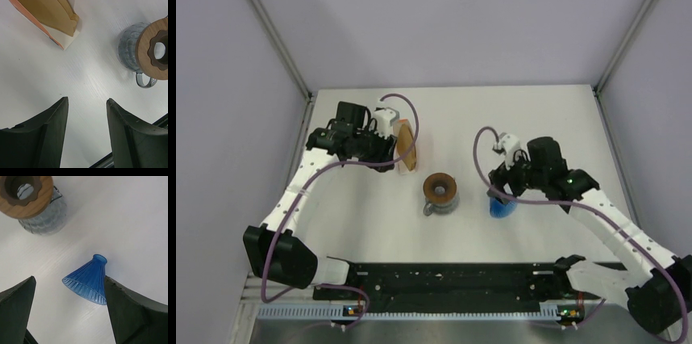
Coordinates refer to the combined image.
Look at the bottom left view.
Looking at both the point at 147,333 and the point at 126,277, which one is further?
the point at 126,277

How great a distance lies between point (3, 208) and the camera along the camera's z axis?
0.651 ft

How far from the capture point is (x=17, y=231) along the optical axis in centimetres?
30.6

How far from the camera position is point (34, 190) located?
20.1cm

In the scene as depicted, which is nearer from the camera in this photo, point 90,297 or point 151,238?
point 90,297

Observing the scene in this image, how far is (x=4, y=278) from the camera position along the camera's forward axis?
30.3 centimetres

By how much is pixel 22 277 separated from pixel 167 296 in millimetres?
320

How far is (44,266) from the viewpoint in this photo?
0.999 feet

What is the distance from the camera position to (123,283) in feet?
0.998

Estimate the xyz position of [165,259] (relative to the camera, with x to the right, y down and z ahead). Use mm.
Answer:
(173, -2, 306)

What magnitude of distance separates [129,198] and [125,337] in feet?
0.964

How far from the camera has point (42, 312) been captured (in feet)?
0.991

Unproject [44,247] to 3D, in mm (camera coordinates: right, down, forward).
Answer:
(-90, -29, 305)

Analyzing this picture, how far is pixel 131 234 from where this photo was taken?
0.307m

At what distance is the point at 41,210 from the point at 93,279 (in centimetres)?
14.3

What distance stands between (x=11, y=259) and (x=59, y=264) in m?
0.113

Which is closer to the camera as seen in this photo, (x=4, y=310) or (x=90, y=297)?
(x=4, y=310)
